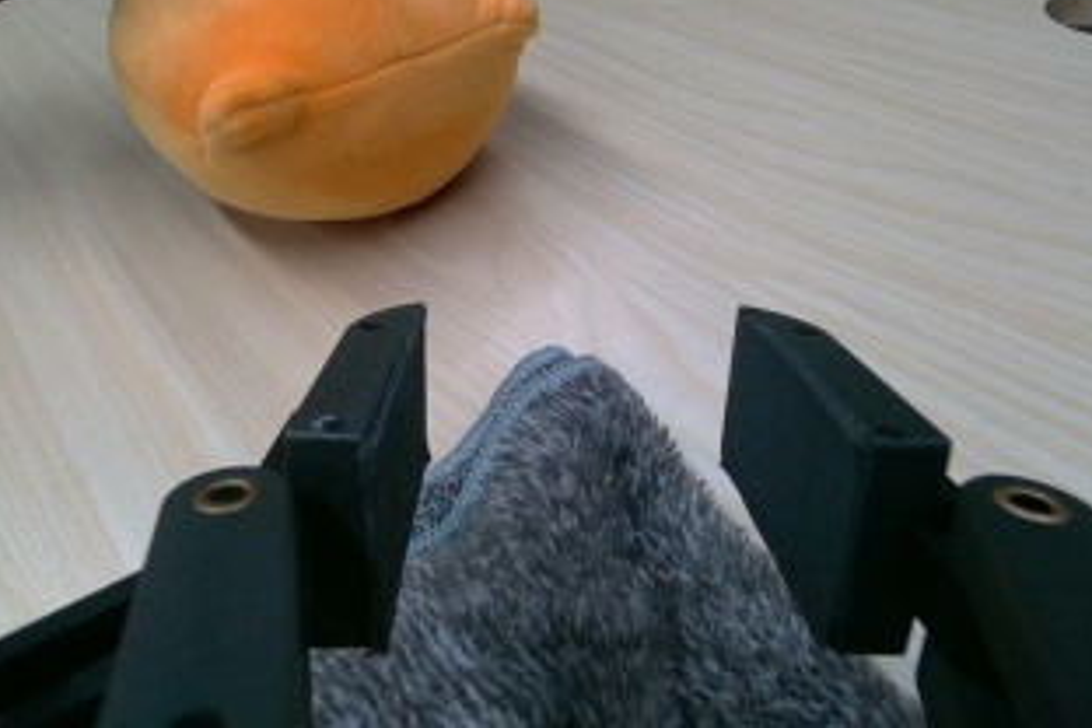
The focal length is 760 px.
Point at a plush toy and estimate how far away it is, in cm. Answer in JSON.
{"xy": [306, 54], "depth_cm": 20.7}
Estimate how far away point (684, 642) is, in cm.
13.2
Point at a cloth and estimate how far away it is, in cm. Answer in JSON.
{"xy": [586, 572], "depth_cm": 13.1}
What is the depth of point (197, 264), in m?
0.27
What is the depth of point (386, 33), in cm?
21.3
